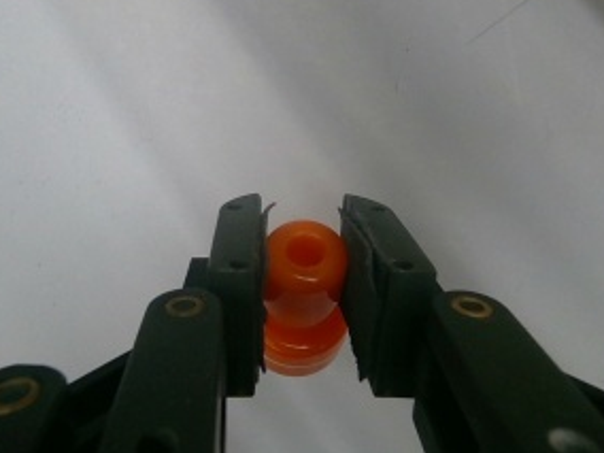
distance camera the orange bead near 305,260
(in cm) ~9.6 cm
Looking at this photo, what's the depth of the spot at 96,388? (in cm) ~6.4 cm
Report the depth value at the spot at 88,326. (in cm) ~15.8 cm
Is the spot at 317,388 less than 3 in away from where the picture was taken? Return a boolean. false
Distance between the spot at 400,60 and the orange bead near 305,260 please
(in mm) ~101 mm
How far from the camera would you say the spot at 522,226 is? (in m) ~0.161 m
